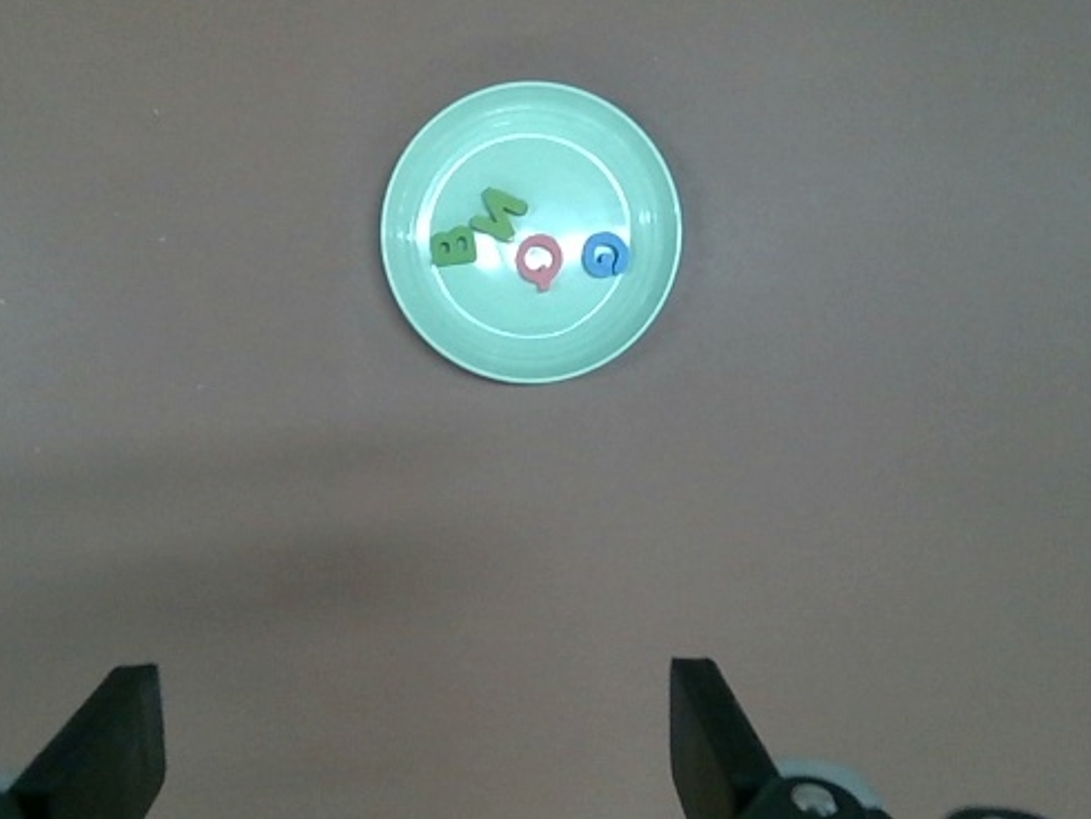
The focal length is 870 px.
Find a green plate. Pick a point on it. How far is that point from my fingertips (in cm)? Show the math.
Where the fingertips would meet: pixel (416, 675), depth ~ 16.4 cm
Green plate: pixel (524, 326), depth ~ 58.9 cm
Forward = object depth - fingertip depth = 58.9 - 16.4 = 42.5 cm
Right of the fingertips ~ 4.6 cm
Down from the fingertips ~ -8.4 cm
Total distance = sqrt(forward**2 + right**2 + down**2) = sqrt(42.5**2 + 4.6**2 + (-8.4)**2) = 43.6 cm
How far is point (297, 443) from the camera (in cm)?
59.7
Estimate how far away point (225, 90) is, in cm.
58.8
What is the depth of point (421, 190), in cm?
58.1
